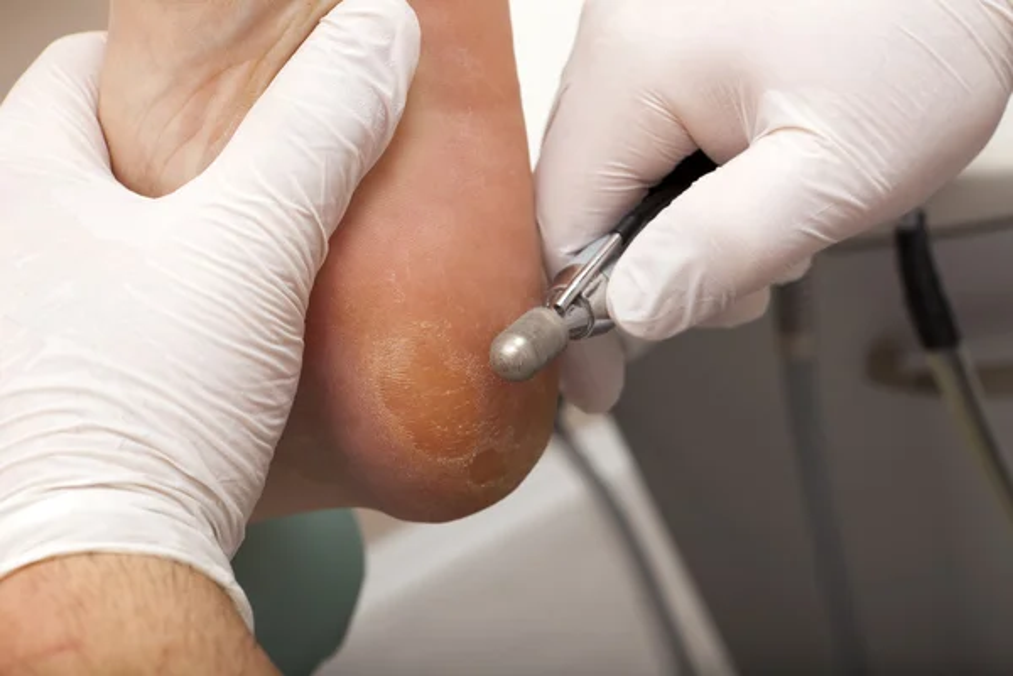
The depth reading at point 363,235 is 46 centimeters.
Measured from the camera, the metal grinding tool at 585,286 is 46 centimeters away.
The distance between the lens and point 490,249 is 46 centimeters.
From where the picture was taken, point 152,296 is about 43 centimeters away.
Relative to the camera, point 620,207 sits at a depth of 49 centimeters.
